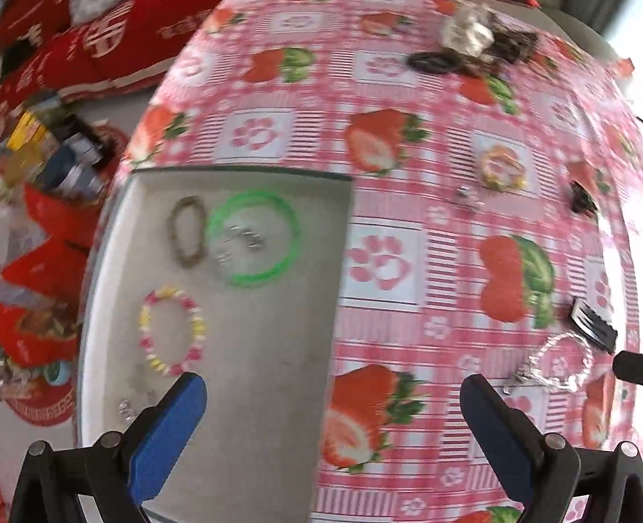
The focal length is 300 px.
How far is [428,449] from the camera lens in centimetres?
19.3

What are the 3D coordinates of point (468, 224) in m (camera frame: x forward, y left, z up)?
(0.243, -0.128, 0.035)

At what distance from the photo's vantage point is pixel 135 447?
0.192ft

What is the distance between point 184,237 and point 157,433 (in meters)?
0.207

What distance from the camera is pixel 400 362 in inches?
8.42

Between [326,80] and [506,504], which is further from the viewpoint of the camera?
[326,80]

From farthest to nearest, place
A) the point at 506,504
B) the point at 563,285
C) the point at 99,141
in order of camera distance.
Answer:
the point at 99,141
the point at 563,285
the point at 506,504

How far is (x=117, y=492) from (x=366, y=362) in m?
0.193

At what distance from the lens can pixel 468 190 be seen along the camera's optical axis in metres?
0.252

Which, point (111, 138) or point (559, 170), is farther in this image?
point (111, 138)

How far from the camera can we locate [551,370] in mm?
199

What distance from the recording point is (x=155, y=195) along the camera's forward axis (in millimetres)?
265

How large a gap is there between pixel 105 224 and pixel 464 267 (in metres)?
0.331

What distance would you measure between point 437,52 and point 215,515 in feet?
1.802

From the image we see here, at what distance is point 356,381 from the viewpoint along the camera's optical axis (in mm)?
212

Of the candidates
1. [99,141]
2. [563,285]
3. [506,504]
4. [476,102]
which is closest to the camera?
[506,504]

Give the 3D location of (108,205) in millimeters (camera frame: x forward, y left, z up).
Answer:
(243, 210, 59)

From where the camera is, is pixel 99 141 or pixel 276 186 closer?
pixel 276 186

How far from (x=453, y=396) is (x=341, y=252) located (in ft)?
0.472

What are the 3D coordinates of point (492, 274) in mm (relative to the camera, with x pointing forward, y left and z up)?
(228, -144, -9)

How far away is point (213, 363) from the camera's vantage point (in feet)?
0.705

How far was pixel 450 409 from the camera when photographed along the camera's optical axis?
200 mm

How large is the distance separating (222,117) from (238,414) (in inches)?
11.54
